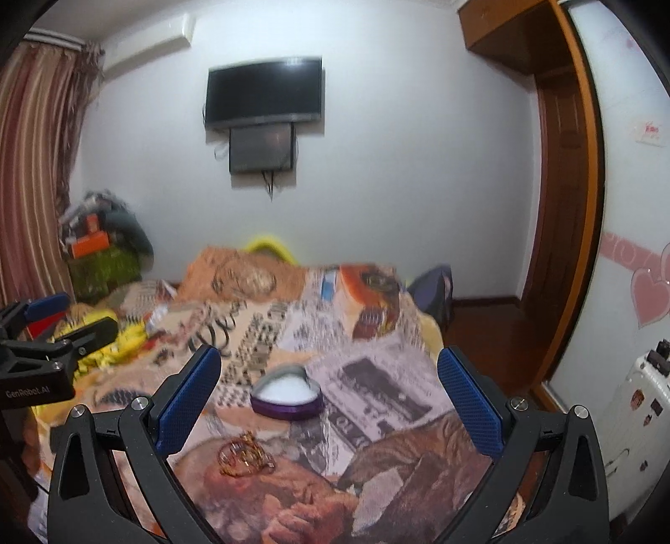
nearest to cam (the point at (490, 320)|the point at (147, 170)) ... The point at (147, 170)
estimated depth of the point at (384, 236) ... 1.64 m
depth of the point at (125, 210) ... 1.37 m
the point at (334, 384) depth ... 0.39 m
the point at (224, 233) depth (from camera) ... 1.61 m
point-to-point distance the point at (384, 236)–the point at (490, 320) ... 1.07 m
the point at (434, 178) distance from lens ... 1.51 m
